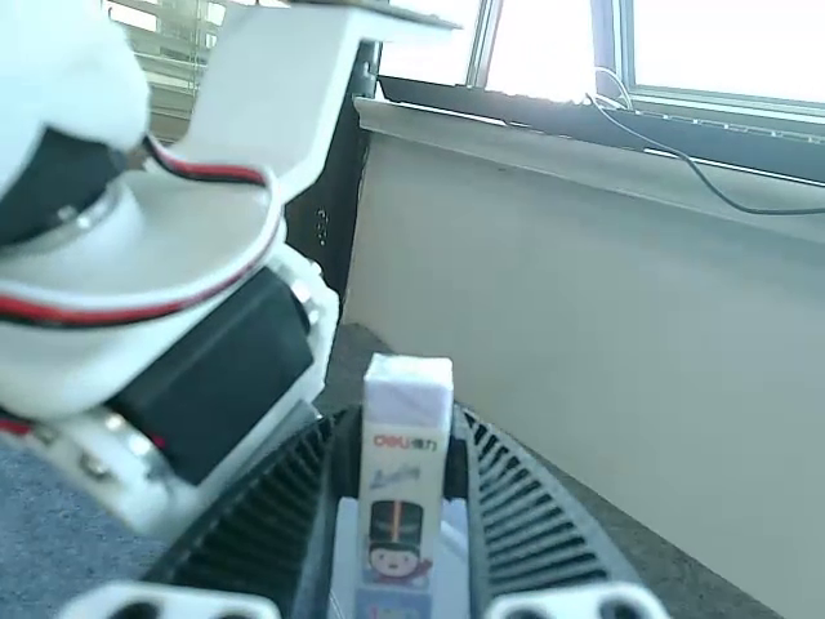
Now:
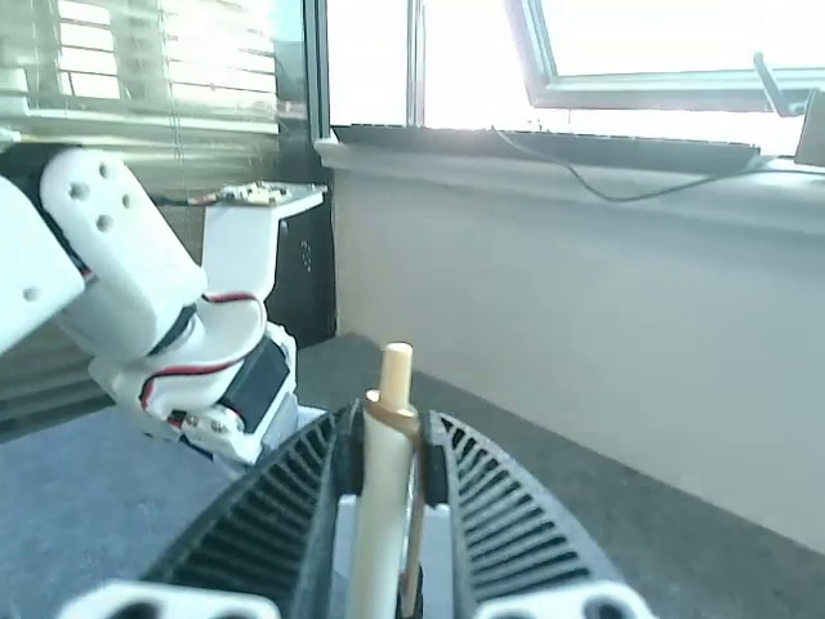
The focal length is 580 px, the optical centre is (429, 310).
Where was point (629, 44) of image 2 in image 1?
[733, 54]
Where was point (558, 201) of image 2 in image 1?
[654, 206]
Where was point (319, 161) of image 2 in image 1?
[356, 121]
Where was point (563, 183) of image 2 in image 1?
[676, 182]
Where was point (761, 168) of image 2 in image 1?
out of view
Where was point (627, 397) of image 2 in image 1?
[699, 467]
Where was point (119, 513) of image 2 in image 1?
[23, 507]
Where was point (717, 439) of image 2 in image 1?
[815, 542]
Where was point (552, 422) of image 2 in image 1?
[590, 477]
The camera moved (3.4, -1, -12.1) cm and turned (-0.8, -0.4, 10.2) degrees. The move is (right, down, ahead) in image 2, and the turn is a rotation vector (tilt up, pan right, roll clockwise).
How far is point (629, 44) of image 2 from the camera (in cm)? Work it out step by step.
Match in image 1: (733, 54)
Lens distortion: small
With the camera's turn undone = (733, 54) rotated by (0.8, 0.4, -10.2) degrees = (689, -7)
Disparity in x = 689 - 629 = 60 px
Pixels from centre = 689 - 429 = 260 px
Depth = (focal length · move right - pixels from centre · move ahead) / disparity = (580 · 3.4 - 260 · (-12.1)) / 60 = (1972 - (-3146)) / 60 = 5118 / 60 = 85.3 cm
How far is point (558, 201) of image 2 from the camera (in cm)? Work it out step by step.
Match in image 1: (654, 206)
Lens distortion: small
With the camera's turn undone = (654, 206) rotated by (0.8, 0.4, -10.2) degrees = (637, 159)
Disparity in x = 637 - 558 = 79 px
Pixels from centre = 637 - 429 = 208 px
Depth = (focal length · move right - pixels from centre · move ahead) / disparity = (580 · 3.4 - 208 · (-12.1)) / 79 = (1972 - (-2516.8)) / 79 = 4488.8 / 79 = 56.8 cm
